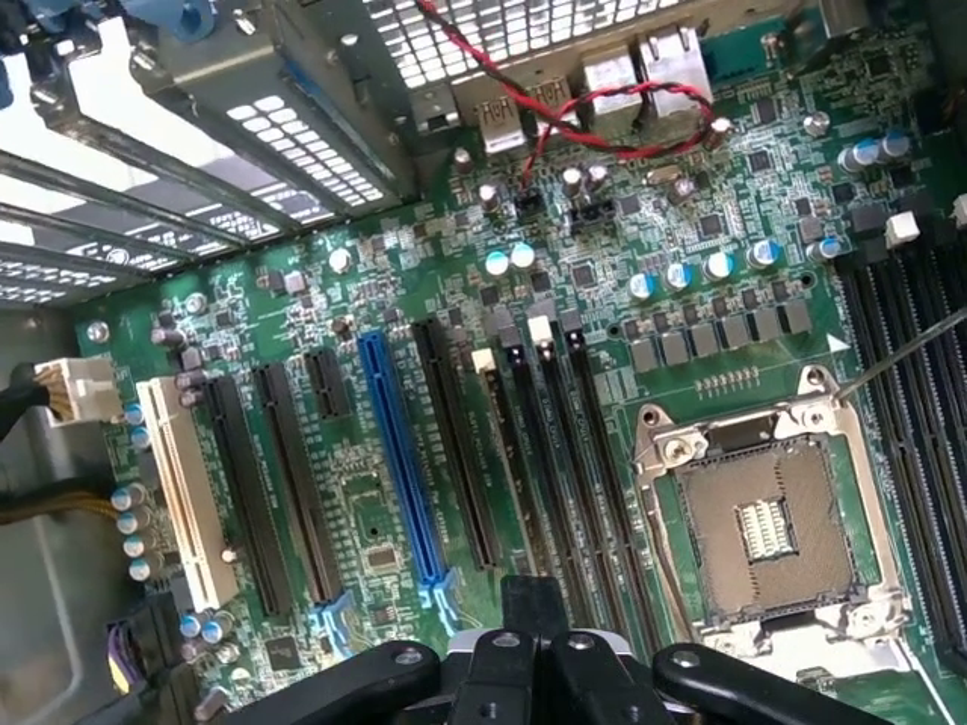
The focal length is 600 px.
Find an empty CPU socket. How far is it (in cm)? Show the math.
Position in the image: (756, 515)
Endpoints: (748, 451), (785, 613)
Size in pixels = sqrt((785 - 748)^2 + (613 - 451)^2) = 166 px
Real size: about 5.8 cm
Distance = focal length * real size / size in pixels = 600 * 5.8 / 166 = 21.0 cm
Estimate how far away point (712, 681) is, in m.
0.086
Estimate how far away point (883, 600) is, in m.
0.200
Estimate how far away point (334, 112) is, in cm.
13.7
